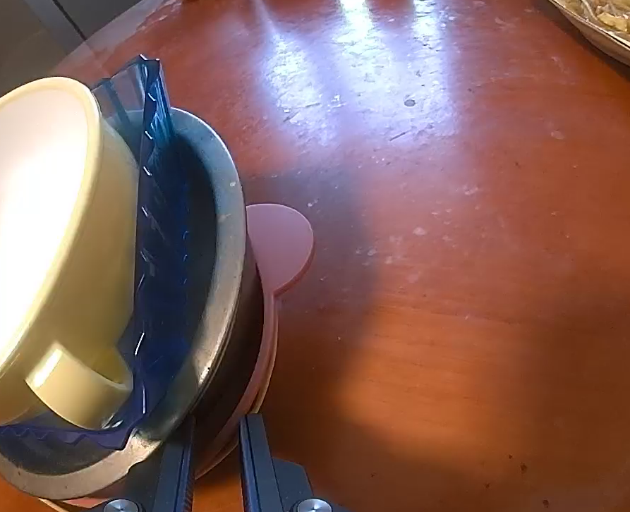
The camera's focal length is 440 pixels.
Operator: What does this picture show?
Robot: A robot gripper is beside a stack of dishes, with a yellow handled cup or bowl on top, on a shiny reddish-brown wooden table.
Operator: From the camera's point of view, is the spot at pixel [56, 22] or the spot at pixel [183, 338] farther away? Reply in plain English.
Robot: The spot at pixel [56, 22] lies farther out.
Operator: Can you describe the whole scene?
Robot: A stack of dishes stands at the left of a glossy reddish-brown wooden table, with a yellow handled cup or bowl, a clear blue dish with a ridged edge, a metal bowl and a pink dish with a rounded tab. Two dark gripper fingers reach in from the bottom edge, close to the stack. Bright light reflects off the table near the top, and part of a dish holding food shows in the upper right corner.
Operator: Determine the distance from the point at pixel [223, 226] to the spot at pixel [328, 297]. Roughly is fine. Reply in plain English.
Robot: Roughly 7 cm in a straight line.
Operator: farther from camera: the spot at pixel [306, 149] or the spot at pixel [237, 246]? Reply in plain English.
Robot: It's the spot at pixel [306, 149].
